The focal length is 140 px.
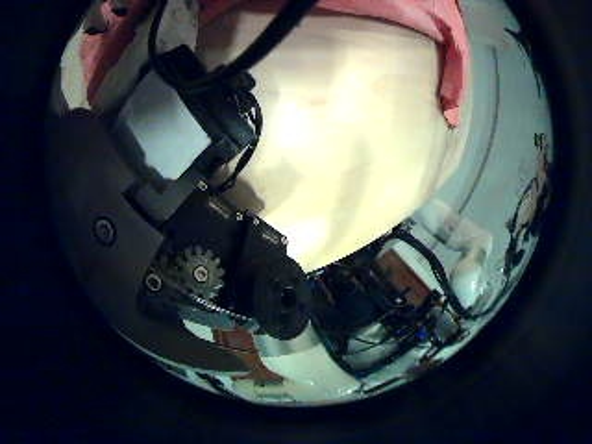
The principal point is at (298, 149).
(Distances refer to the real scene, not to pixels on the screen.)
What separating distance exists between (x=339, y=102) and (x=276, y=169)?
57 mm

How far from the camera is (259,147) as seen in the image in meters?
0.077

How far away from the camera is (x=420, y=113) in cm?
12.2

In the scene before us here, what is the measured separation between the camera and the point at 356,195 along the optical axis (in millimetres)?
126

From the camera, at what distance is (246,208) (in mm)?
89

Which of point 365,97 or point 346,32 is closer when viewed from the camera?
point 346,32

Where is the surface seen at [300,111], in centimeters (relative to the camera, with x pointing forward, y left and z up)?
(7.7, -0.1, 2.1)

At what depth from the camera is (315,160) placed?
9.3cm

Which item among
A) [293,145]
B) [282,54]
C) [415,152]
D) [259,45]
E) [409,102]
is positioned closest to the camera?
[259,45]

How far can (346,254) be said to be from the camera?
188 millimetres

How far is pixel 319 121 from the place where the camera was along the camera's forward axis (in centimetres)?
8.3

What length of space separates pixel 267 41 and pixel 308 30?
41 mm

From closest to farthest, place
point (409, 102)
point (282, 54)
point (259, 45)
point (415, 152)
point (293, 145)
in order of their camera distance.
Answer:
point (259, 45) < point (282, 54) < point (293, 145) < point (409, 102) < point (415, 152)

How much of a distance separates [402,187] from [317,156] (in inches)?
6.30

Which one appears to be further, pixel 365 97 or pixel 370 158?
pixel 370 158

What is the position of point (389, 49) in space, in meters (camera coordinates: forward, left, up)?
(0.080, -0.071, 0.079)

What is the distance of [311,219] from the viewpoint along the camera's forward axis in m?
0.116

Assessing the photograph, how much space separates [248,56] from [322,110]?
54mm

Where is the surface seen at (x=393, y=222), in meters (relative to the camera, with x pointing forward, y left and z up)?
(0.212, -0.178, -0.137)

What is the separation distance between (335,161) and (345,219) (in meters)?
0.078

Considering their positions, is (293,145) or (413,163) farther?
(413,163)

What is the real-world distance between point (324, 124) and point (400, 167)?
123mm

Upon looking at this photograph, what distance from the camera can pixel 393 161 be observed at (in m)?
0.129
